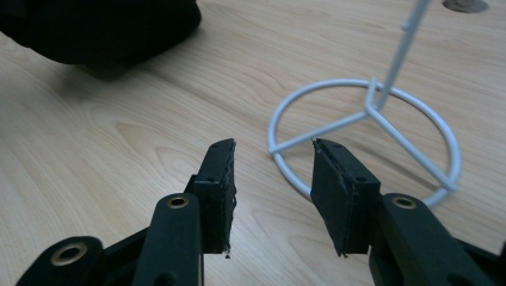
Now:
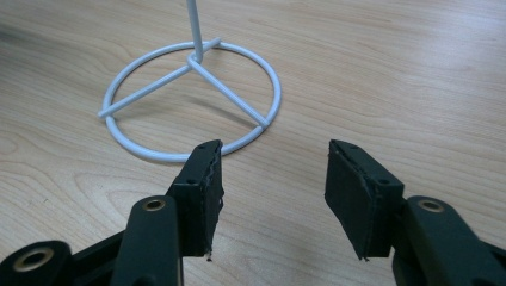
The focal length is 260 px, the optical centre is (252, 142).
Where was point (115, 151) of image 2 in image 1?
[287, 192]
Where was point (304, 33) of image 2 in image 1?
[470, 78]
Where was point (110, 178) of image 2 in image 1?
[287, 220]
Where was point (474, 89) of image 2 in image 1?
out of view
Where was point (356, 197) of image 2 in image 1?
on the gripper
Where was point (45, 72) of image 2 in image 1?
[207, 97]
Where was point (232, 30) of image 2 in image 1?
[382, 68]
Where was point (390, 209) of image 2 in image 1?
on the gripper
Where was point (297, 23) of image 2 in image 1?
[458, 64]
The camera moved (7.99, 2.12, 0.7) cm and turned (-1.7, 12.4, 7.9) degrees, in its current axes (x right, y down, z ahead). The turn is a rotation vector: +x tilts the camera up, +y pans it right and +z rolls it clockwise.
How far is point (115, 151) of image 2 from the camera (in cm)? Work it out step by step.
Same point in image 1: (287, 192)
Lens distortion: small
Without the rotation = (287, 192) rotated by (1.7, -12.4, -7.9) degrees = (237, 182)
Disparity in x = 237 - 115 = 122 px
Pixels from centre = 237 - 252 = -15 px
Depth = (focal length * move right - pixels from centre * move ahead) / disparity = (260 * 7.99 - (-15) * 0.7) / 122 = (2077.4 - (-10.5)) / 122 = 2087.9 / 122 = 17.1 cm
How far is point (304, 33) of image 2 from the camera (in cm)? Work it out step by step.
Same point in image 1: (470, 78)
Lens distortion: small
Without the rotation = (470, 78) rotated by (1.7, -12.4, -7.9) degrees = (380, 57)
Disparity in x = 380 - 304 = 76 px
Pixels from centre = 380 - 252 = 128 px
Depth = (focal length * move right - pixels from centre * move ahead) / disparity = (260 * 7.99 - 128 * 0.7) / 76 = (2077.4 - 89.6) / 76 = 1987.8 / 76 = 26.2 cm
